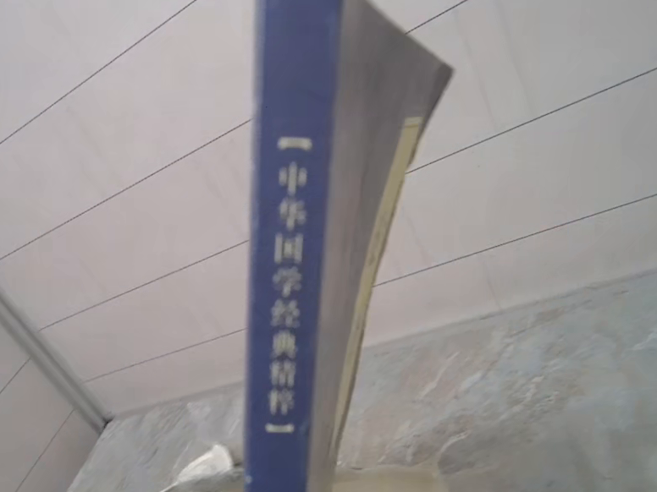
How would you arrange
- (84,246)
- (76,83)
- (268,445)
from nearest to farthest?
(268,445) < (76,83) < (84,246)

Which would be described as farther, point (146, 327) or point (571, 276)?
point (146, 327)

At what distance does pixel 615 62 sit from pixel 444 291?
29.5cm

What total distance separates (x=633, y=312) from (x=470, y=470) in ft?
0.746

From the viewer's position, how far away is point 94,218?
0.795 metres

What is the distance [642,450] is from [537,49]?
0.360 m

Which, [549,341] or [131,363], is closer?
[549,341]

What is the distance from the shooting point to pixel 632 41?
583 mm

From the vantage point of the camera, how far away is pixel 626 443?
0.487 m

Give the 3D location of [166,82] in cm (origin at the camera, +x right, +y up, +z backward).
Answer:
(-19.6, 17.8, -67.5)

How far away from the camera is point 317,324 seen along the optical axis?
6.8 cm

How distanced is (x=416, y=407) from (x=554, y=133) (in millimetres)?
308

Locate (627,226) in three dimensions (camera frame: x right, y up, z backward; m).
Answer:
(0.322, 0.016, -0.659)

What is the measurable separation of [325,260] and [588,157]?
636 mm

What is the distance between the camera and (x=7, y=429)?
2.892 feet

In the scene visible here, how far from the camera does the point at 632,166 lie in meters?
0.632

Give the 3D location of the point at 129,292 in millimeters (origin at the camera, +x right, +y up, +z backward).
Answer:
(-310, -69, -850)

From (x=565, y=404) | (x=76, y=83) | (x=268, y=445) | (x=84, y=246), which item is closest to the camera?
(x=268, y=445)

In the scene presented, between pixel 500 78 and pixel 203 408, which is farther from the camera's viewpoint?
pixel 203 408

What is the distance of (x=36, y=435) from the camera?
0.926m

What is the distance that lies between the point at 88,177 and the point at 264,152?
0.772 meters

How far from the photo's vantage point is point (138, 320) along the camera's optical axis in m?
0.874

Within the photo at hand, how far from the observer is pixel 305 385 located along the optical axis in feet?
0.227
